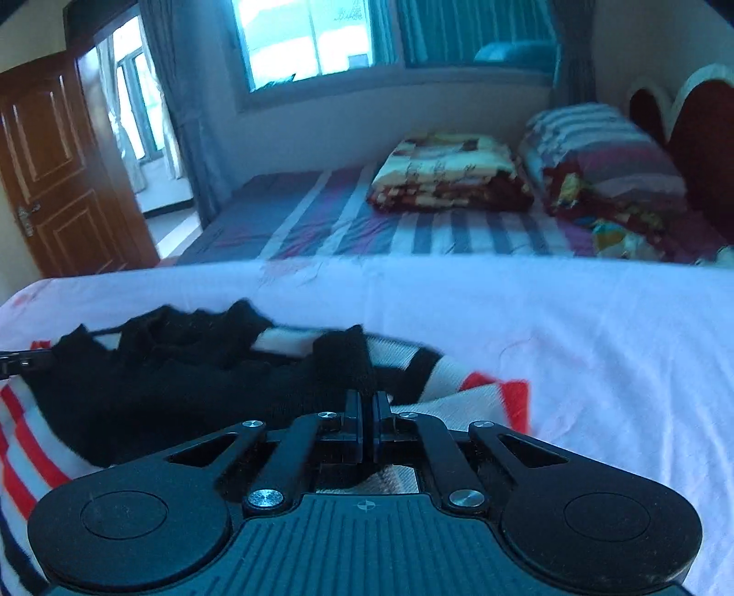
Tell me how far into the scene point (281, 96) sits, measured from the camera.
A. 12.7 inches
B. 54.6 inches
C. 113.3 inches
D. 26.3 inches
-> B
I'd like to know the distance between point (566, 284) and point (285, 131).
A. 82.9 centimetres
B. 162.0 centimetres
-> B
